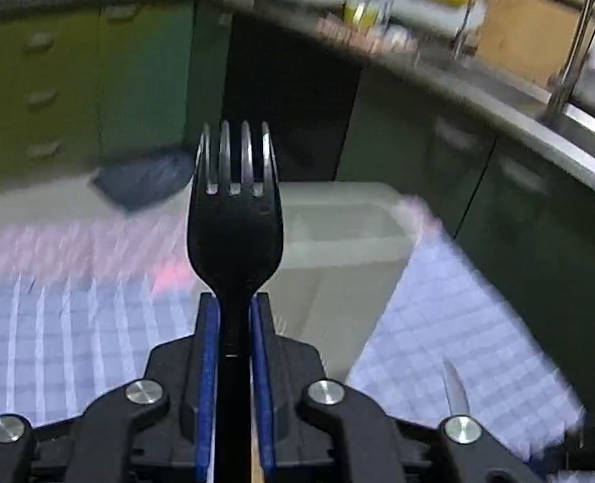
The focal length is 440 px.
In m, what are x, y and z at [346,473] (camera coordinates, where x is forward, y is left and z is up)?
(0.063, -0.009, -0.036)

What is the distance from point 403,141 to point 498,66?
0.516 meters

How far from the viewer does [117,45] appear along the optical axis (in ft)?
4.702

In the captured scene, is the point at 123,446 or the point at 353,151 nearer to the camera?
the point at 123,446

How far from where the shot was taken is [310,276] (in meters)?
0.271

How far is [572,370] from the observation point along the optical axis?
0.807 meters

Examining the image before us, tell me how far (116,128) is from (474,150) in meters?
1.404

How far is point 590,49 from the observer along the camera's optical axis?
1.037 meters

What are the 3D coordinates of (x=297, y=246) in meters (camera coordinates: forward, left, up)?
(0.256, 0.000, -0.003)

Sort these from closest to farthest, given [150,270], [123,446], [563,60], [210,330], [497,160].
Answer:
[123,446] < [210,330] < [150,270] < [497,160] < [563,60]

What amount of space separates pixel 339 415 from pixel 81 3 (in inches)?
64.11

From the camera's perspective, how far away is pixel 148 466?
0.065 metres

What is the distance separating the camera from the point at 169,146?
6.240 ft

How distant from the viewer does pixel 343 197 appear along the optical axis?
0.318 metres

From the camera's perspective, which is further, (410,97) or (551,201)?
(410,97)

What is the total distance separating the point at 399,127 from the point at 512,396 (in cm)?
76.1

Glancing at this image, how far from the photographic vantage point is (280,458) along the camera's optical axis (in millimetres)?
69

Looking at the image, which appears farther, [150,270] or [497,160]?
[497,160]

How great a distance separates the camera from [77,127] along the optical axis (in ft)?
5.054

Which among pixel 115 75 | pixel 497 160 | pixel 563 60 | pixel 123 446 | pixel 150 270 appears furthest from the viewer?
pixel 115 75

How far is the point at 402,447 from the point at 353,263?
0.676ft

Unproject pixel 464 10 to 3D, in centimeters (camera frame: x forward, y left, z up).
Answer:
(129.2, -60.3, 76.6)

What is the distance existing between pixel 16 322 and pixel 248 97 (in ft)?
4.125
